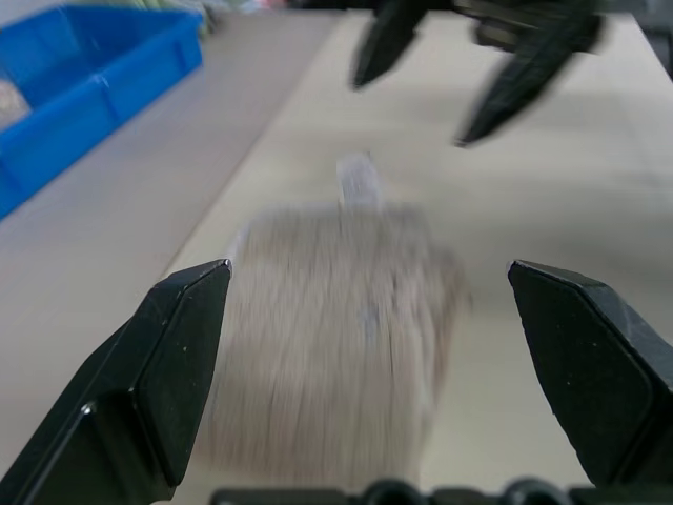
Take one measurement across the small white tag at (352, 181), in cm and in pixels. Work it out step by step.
Actual size ≈ 3.0 cm
Edge pixels: (338, 184), (377, 178)
Size in pixels = sqrt((377 - 338)^2 + (184 - 178)^2) = 39 px
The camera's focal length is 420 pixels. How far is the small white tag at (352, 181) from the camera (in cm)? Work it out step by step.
Distance from the camera = focal length * actual size / size in pixels = 420 * 3.0 / 39 = 32.3 cm
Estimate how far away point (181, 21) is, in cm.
49.5
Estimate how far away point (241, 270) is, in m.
0.266
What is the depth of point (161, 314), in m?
0.069
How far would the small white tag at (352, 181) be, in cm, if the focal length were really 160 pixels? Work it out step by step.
Distance from the camera = focal length * actual size / size in pixels = 160 * 3.0 / 39 = 12.3 cm
